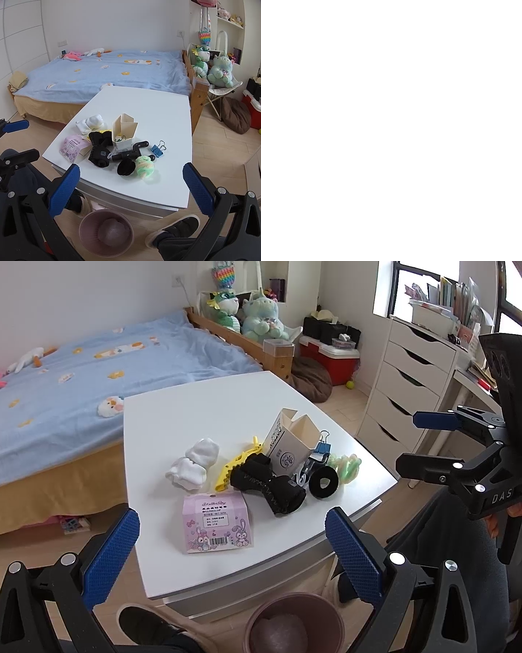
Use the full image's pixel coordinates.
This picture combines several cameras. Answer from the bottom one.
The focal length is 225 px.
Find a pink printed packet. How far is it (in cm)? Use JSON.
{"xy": [216, 528], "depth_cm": 20.4}
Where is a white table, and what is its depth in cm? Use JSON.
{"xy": [215, 398], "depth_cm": 41.3}
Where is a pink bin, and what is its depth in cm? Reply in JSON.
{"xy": [294, 633], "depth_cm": 42.7}
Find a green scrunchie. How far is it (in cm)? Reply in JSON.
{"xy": [347, 465], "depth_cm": 24.3}
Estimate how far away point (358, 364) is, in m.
1.49
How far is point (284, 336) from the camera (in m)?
1.15
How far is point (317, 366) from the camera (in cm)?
146.1
